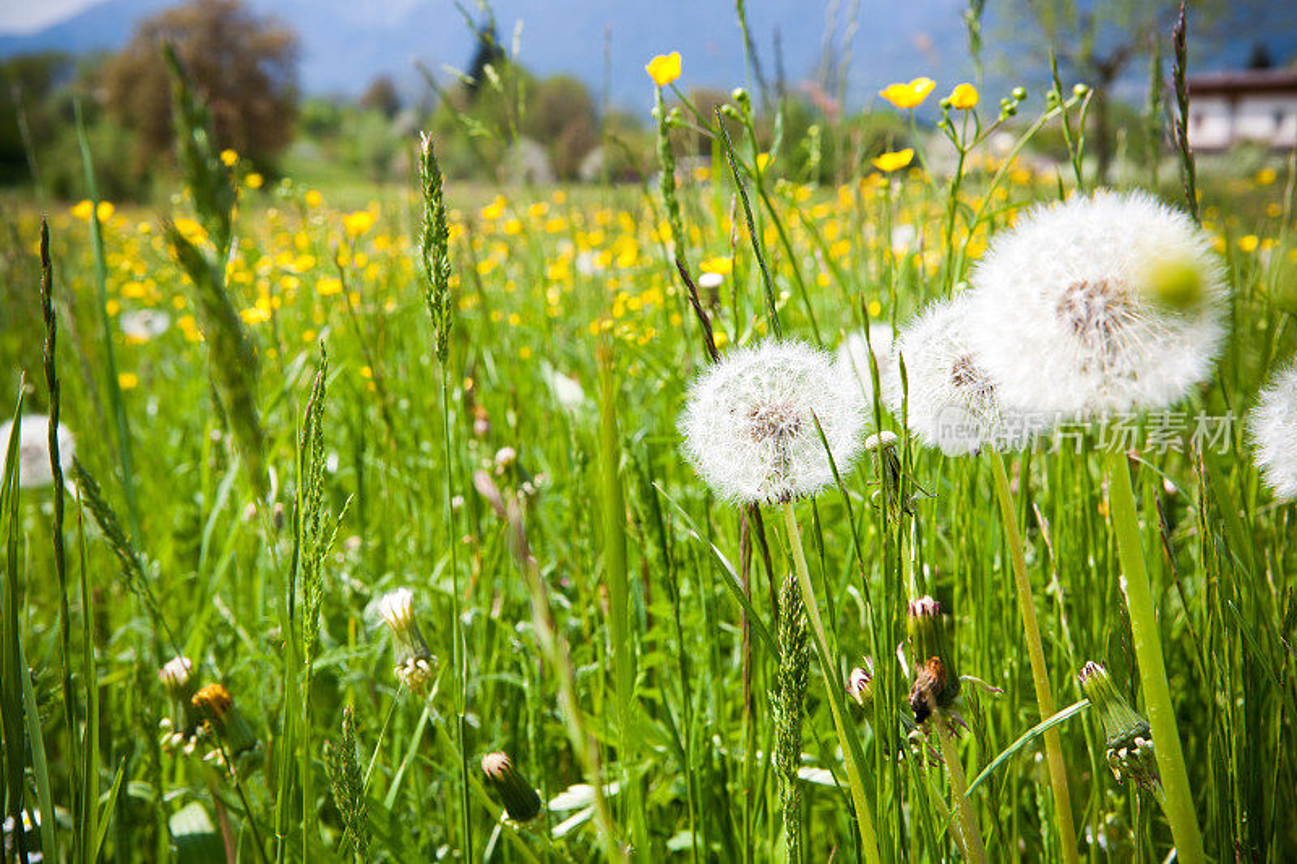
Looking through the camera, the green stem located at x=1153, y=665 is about 20 cm away.
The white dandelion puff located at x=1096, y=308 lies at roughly 21 cm from the camera.
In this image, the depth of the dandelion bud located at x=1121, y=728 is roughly 23 cm.
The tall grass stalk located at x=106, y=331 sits 24 cm from the camera.
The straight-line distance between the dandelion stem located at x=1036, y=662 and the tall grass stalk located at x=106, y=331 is 23 cm.
